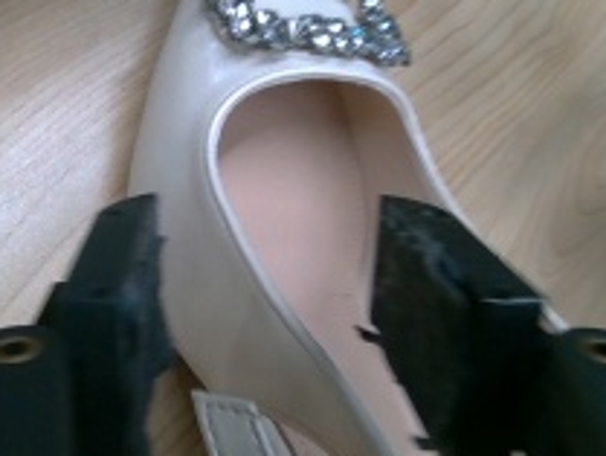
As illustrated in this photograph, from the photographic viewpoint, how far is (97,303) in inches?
2.85

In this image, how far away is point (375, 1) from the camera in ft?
0.601

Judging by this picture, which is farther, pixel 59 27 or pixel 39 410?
pixel 59 27

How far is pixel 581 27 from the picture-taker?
0.336m

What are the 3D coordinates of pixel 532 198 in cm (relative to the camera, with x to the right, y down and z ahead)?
(8.9, -1.1, 26.8)

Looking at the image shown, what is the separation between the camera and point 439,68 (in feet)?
0.858

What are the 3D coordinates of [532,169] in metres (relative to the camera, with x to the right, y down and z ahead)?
(0.091, -0.024, 0.274)

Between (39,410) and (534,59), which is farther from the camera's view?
(534,59)

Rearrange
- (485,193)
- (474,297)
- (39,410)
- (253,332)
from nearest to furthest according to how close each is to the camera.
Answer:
(39,410), (474,297), (253,332), (485,193)

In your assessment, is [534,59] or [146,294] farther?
[534,59]

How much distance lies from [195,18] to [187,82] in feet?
0.070

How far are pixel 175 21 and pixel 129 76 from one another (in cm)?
2.1

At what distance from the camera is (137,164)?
161 mm

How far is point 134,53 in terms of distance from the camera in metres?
0.183

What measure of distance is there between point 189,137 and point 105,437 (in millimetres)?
79

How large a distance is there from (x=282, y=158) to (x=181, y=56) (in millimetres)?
45

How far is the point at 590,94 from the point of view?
1.046ft

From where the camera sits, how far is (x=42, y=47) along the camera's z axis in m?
0.167

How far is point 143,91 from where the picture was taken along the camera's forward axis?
181 millimetres

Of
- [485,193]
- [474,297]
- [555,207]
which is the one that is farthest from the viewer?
[555,207]

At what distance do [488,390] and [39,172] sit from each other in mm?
121

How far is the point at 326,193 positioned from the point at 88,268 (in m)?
0.121

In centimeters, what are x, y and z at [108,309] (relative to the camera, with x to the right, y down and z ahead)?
(-2.3, 1.0, 7.2)
